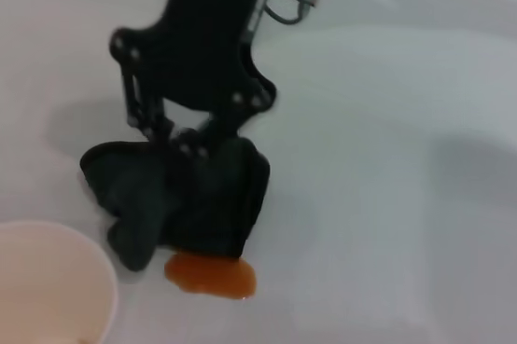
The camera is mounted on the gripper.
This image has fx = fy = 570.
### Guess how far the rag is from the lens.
That's 30.4 cm.

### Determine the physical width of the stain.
Close to 2.1 cm.

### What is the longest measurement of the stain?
Looks like 4.9 cm.

